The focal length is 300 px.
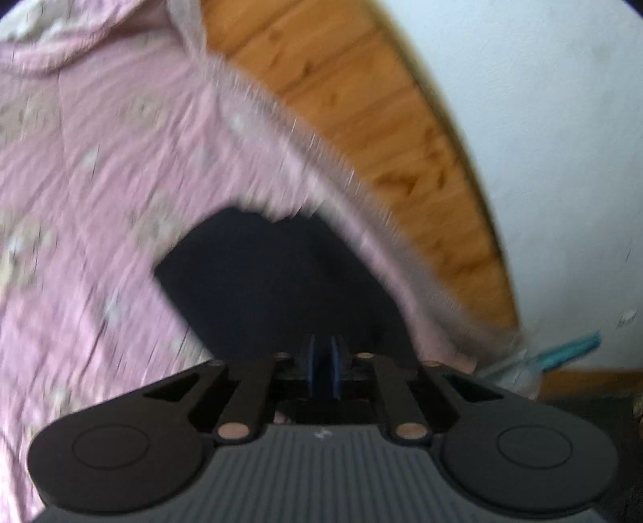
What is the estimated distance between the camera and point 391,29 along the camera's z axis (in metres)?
0.274

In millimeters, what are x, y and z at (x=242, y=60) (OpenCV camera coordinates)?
(-107, -286, 315)

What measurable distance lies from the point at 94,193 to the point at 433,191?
46.4cm

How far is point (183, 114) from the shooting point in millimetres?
267

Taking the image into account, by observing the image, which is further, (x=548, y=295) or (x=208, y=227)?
(x=548, y=295)

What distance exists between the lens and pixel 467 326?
2.358 ft

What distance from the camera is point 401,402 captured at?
69 mm

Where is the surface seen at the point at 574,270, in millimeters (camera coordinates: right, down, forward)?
(635, -14, 561)

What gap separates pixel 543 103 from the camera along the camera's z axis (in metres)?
0.311

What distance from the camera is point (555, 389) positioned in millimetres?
1232

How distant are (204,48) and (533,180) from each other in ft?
1.782

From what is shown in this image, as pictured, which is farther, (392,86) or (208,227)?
(392,86)

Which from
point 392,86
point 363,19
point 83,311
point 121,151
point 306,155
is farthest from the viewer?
point 306,155

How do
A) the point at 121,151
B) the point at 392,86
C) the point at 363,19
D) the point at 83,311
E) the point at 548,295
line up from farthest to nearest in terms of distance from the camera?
the point at 548,295 → the point at 392,86 → the point at 363,19 → the point at 121,151 → the point at 83,311

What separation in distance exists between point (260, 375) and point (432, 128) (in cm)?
41.3

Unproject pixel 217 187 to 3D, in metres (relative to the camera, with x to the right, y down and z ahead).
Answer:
(-0.110, -0.092, 0.288)

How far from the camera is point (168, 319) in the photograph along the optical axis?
21.3 cm

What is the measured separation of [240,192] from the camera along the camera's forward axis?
0.313 m

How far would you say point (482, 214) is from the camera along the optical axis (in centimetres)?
47.8

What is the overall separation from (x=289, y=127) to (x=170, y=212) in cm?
22.7

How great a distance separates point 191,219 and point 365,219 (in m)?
0.320

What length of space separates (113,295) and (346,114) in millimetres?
359

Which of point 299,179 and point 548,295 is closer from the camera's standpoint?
point 299,179
